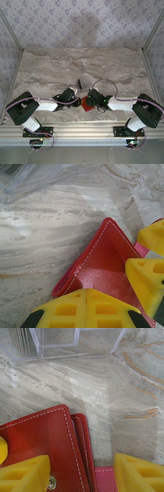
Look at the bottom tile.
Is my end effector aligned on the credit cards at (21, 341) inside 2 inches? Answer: No
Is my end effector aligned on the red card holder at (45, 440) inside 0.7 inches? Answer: No
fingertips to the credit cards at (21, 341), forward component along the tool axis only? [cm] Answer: 4.4
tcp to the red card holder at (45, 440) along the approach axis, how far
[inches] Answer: 0.5
